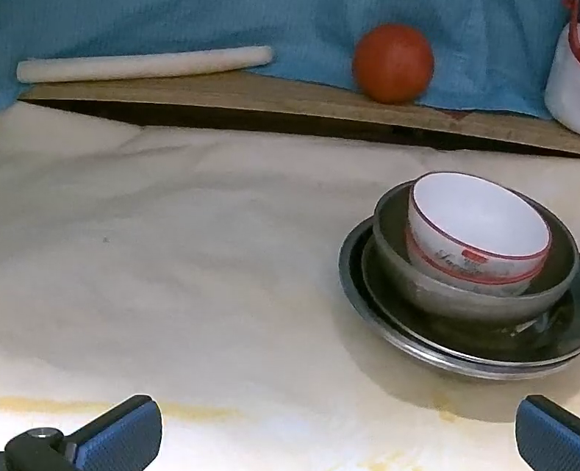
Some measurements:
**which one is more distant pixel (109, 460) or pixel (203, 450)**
pixel (203, 450)

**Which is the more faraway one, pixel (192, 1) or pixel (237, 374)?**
pixel (192, 1)

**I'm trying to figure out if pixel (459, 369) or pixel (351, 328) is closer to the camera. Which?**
pixel (459, 369)

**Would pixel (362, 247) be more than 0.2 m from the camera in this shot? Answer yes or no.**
Yes.

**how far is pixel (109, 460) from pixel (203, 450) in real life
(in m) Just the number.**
0.135

